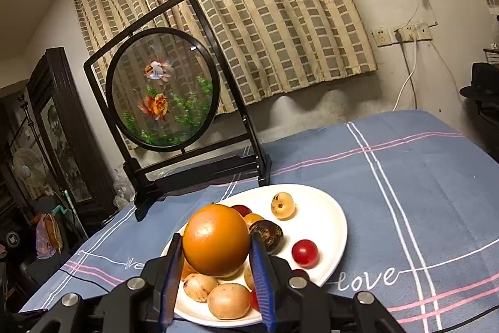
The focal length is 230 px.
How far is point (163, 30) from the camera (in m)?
0.42
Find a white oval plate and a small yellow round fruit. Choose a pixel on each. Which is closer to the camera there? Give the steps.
White oval plate: pixel (319, 219), depth: about 28.5 cm
Small yellow round fruit: pixel (282, 204), depth: about 32.3 cm
Depths: 28.5 < 32.3
Answer: white oval plate
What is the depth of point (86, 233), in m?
1.78
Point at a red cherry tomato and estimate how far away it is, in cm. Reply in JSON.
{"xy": [305, 253], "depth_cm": 22.5}
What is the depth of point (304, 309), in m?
0.06
